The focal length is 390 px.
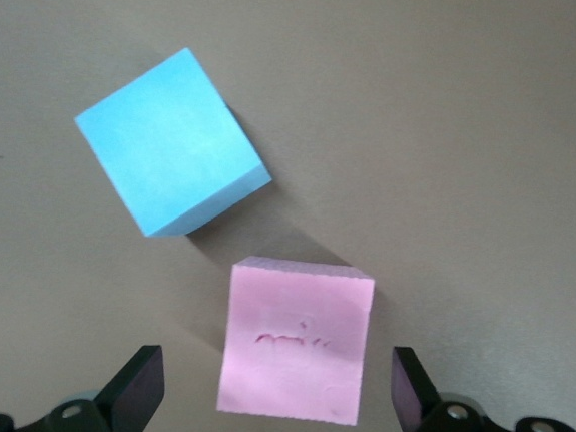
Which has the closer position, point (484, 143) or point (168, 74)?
point (168, 74)

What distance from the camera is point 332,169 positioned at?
0.225m

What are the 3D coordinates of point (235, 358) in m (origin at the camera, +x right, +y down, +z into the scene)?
(-0.022, 0.060, 0.165)

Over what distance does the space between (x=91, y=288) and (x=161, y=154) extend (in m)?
0.108

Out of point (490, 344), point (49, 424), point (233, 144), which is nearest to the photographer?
point (49, 424)

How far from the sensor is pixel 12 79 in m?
0.233

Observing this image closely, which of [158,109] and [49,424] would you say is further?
[158,109]

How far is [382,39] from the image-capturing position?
22.7 centimetres

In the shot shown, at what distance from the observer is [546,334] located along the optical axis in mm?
217

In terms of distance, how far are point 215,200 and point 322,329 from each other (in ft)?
0.247

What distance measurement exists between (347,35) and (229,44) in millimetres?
69

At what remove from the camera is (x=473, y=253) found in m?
0.220

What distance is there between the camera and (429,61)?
0.225m

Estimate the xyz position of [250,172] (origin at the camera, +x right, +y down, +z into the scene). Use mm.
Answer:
(-16, -19, 171)

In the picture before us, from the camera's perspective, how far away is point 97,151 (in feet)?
0.556

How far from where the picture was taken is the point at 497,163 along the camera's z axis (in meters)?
0.222

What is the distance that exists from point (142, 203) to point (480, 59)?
0.203 metres

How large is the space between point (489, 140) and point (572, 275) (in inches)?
3.62

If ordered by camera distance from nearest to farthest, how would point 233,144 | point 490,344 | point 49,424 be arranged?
point 49,424
point 233,144
point 490,344

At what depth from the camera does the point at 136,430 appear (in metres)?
0.129

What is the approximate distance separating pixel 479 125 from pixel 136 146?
0.186 metres

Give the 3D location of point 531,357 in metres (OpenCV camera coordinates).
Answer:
(0.141, 0.082, 0.217)

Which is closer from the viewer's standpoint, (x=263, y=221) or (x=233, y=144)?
(x=233, y=144)
